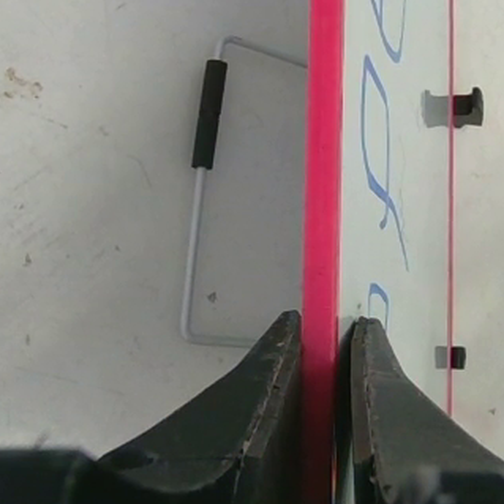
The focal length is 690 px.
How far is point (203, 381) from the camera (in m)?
0.33
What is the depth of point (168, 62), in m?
0.33
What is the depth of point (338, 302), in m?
0.12
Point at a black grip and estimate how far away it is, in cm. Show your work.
Pixel: (214, 76)
Opposite edges: (201, 166), (217, 61)
Apparent size = sqrt((217 - 201)**2 + (166 - 61)**2) = 106 px
True size ~ 5.3 cm
Depth = focal length * true size / apparent size = 690 * 5.3 / 106 = 34.5 cm
